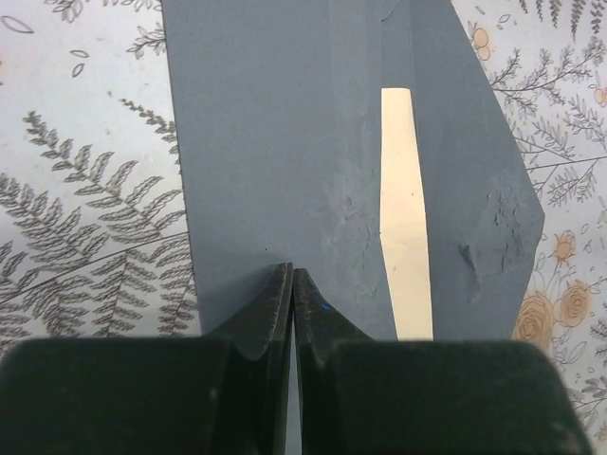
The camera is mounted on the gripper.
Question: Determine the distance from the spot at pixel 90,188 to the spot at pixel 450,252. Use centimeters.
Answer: About 16.4 centimeters, straight-line.

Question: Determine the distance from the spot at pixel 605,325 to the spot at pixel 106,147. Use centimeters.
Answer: About 30.9 centimeters, straight-line.

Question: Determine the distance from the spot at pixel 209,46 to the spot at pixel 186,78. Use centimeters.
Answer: About 1.5 centimeters, straight-line.

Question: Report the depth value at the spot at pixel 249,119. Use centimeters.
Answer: 14.5 centimeters, roughly.

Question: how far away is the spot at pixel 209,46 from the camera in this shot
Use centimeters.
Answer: 13.8 centimeters.

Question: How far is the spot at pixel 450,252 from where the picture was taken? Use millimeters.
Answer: Approximately 189 millimeters.

